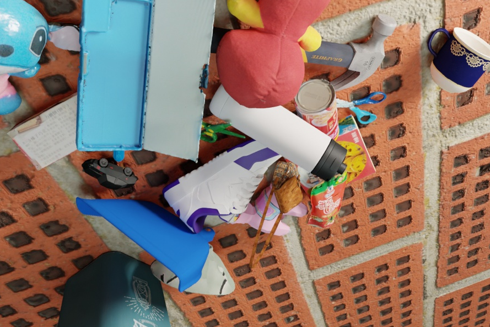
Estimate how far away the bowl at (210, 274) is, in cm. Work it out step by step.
Endpoints: (157, 278), (222, 261)
Real size ≈ 13.3 cm
Size in pixels = sqrt((222 - 157)^2 + (278 - 261)^2) = 67 px
Focal length ≈ 510 px
Depth = focal length * real size / size in pixels = 510 * 13.3 / 67 = 101.2 cm
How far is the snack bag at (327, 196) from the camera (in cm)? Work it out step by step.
Endpoints: (336, 175), (324, 227)
Real size ≈ 10.3 cm
Size in pixels = sqrt((336 - 324)^2 + (227 - 175)^2) = 53 px
Depth = focal length * real size / size in pixels = 510 * 10.3 / 53 = 99.1 cm
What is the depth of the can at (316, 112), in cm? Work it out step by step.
Endpoints: (323, 79), (323, 132)
Real size ≈ 8.9 cm
Size in pixels = 132 - 79 = 53 px
Depth = focal length * real size / size in pixels = 510 * 8.9 / 53 = 85.6 cm
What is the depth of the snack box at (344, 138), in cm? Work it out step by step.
Endpoints: (298, 170), (364, 143)
Real size ≈ 13.6 cm
Size in pixels = sqrt((364 - 298)^2 + (170 - 143)^2) = 71 px
Depth = focal length * real size / size in pixels = 510 * 13.6 / 71 = 97.7 cm
